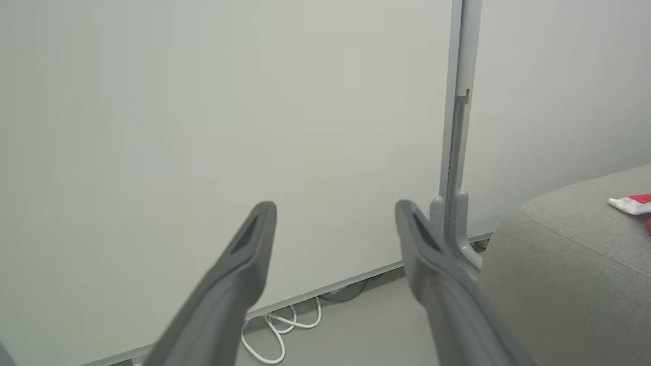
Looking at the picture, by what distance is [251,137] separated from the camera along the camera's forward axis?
58.6 centimetres

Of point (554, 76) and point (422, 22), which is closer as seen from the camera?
point (422, 22)

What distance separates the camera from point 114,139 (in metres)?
0.51

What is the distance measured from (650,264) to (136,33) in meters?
0.76

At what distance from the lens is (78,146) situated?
1.639ft

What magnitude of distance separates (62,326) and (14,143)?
343 mm

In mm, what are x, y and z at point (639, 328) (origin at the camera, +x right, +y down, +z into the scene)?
(366, 170, 326)

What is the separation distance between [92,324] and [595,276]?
0.84 m

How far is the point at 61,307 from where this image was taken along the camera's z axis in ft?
1.87

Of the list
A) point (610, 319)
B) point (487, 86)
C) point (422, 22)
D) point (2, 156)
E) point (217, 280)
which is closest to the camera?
point (217, 280)

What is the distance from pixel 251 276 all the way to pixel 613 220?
54.8cm

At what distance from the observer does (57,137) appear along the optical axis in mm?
487

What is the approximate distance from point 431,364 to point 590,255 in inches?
15.24

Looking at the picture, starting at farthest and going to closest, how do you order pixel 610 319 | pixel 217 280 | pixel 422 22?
pixel 422 22, pixel 610 319, pixel 217 280

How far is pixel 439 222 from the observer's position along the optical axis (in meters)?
0.81

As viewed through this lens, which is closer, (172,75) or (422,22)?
(172,75)

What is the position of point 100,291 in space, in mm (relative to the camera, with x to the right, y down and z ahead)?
(-411, 198, 585)

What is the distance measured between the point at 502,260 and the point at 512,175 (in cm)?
43.6

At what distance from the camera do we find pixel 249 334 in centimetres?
75.0

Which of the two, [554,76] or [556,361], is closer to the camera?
[556,361]

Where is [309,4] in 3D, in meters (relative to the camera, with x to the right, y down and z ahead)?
(-0.027, -0.307, 0.541)

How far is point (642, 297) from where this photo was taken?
13.02 inches

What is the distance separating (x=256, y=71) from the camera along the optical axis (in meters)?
0.55
